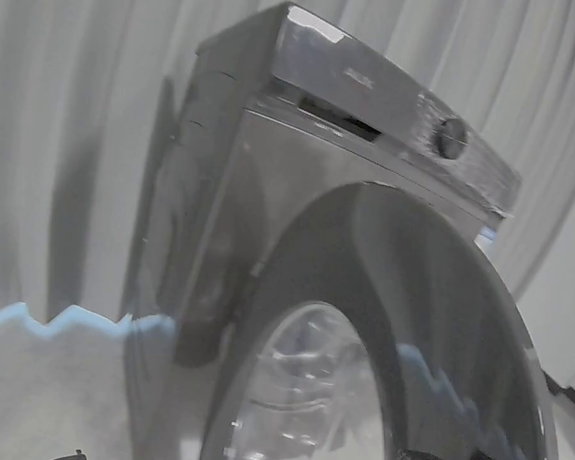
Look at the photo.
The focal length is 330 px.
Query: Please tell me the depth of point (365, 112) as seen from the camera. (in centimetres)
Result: About 38.2cm.
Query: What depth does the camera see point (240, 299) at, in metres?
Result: About 0.429m.
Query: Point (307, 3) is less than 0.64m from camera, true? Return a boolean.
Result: False
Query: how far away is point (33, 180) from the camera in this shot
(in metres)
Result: About 0.657m.
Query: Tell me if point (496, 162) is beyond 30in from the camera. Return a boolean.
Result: False
